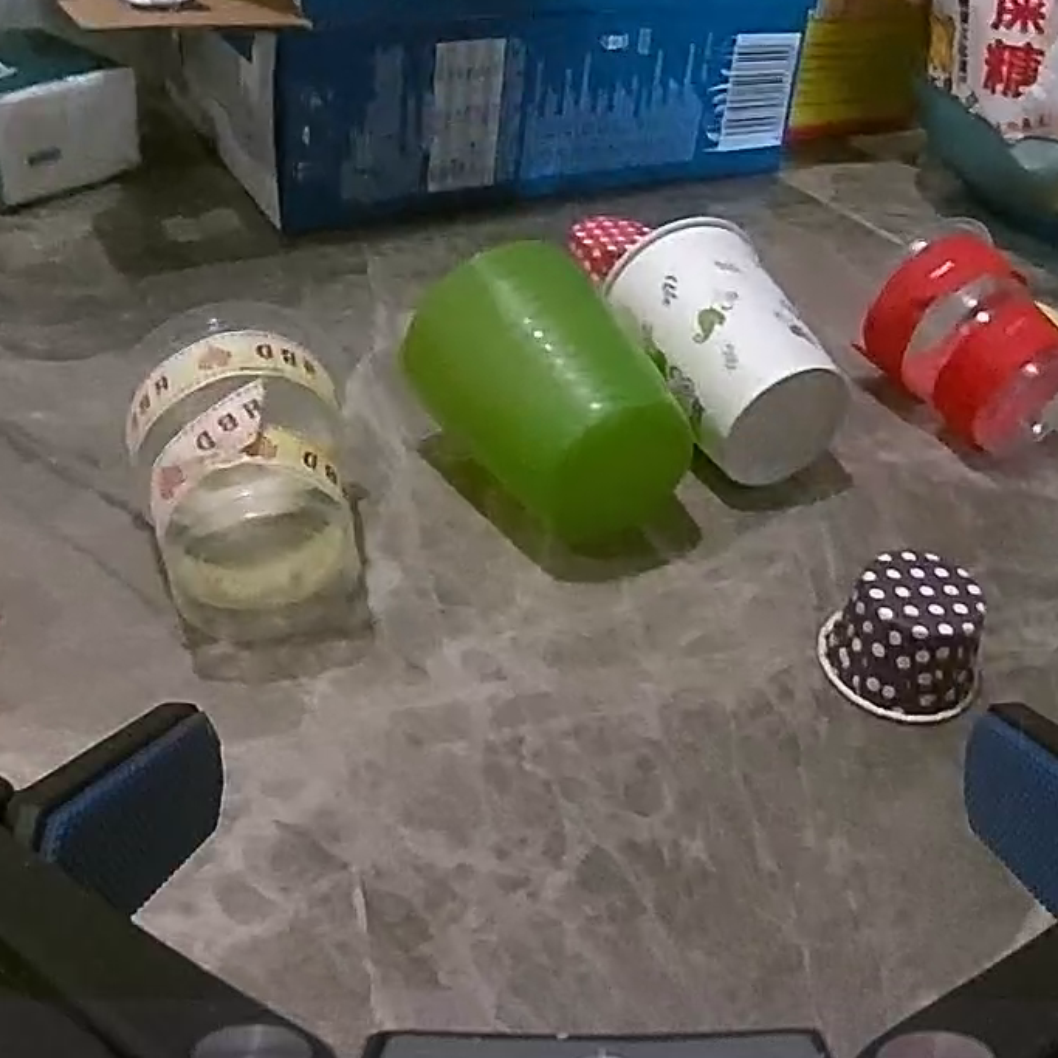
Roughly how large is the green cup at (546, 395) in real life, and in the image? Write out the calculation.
Real span ≈ 9.9 cm
Edges: (454, 271), (642, 524)
Span in the image = √((642 - 454)² + (524 - 271)²) = 315 px
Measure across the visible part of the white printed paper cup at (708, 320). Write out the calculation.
Real span ≈ 9.9 cm
Edges: (648, 234), (809, 463)
Span in the image = √((809 - 648)² + (463 - 234)²) = 280 px
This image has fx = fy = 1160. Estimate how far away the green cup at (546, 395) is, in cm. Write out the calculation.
Distance from the camera = focal length · real span / span in the image = 1160 · 9.9 / 315 = 36.5 cm
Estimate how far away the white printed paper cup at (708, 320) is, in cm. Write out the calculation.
Distance from the camera = focal length · real span / span in the image = 1160 · 9.9 / 280 = 41.0 cm
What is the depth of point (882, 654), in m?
0.309
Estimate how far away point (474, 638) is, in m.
0.324
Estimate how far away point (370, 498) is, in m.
0.372
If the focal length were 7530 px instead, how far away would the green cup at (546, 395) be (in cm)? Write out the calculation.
Distance from the camera = focal length · real span / span in the image = 7530 · 9.9 / 315 = 236.7 cm
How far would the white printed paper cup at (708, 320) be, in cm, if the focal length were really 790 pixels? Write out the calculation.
Distance from the camera = focal length · real span / span in the image = 790 · 9.9 / 280 = 27.9 cm
